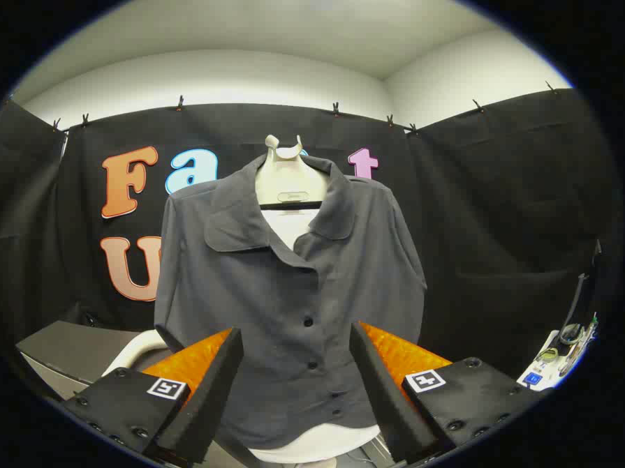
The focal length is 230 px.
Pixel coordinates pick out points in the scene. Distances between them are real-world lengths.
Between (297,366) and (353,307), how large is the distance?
14.9 centimetres

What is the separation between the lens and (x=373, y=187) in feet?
1.31

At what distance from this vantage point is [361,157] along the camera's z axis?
1.14 meters

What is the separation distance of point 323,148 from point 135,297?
50.23 inches

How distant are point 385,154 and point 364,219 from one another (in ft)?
3.39

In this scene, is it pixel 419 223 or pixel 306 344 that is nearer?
pixel 306 344

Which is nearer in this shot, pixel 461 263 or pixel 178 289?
pixel 178 289

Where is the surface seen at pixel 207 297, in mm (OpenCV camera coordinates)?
(-150, 107, 290)

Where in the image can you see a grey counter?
[68, 350]

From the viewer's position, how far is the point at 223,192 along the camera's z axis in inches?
13.00

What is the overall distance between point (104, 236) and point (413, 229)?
1652mm

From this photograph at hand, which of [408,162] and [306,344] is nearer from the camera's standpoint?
[306,344]

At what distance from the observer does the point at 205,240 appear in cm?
30.6

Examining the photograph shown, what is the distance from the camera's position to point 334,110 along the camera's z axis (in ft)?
3.71

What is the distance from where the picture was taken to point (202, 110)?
0.88 meters

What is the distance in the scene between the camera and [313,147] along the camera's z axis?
1066 mm

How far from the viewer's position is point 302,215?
1.159ft

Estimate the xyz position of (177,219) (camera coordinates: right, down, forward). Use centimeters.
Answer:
(-20.8, -2.6, 30.2)
